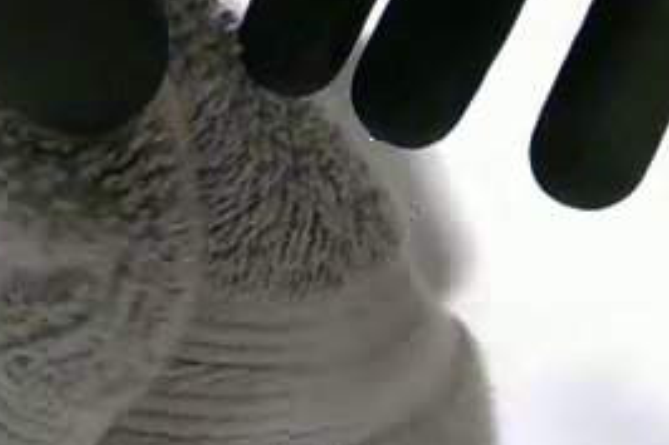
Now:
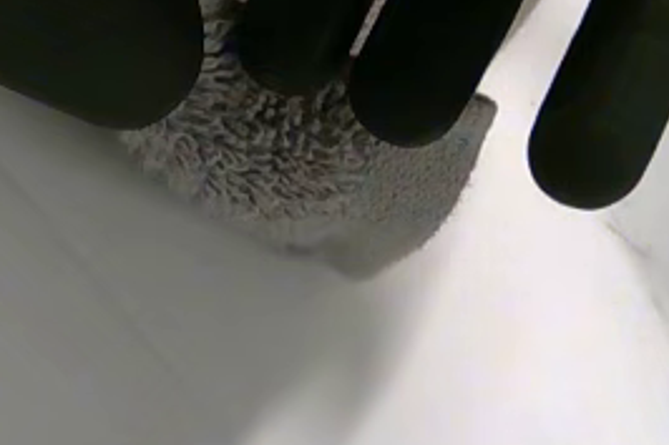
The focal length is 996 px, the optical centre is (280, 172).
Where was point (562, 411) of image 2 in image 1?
out of view
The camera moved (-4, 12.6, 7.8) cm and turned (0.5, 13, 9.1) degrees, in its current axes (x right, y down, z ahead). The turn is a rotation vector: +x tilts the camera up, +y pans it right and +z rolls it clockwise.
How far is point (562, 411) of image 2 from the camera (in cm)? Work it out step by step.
Match in image 1: out of view, so can't triangulate
Estimated depth ~ 20.8 cm
